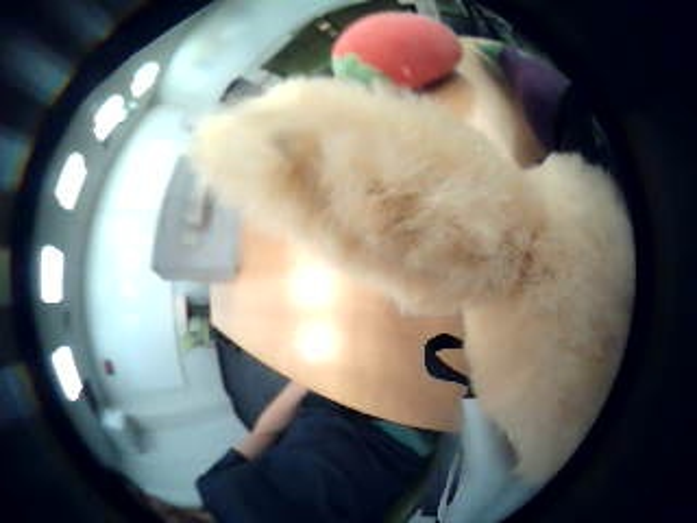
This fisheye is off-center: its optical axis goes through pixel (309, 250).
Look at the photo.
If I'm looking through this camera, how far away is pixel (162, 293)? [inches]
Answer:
86.1 inches
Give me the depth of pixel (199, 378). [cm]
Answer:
218.3 centimeters
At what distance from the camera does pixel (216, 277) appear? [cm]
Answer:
31.4 centimeters
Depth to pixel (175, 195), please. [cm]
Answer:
22.7 centimeters
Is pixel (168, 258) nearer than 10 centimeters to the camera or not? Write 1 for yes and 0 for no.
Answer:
0
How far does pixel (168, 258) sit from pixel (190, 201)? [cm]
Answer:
10.4 centimeters
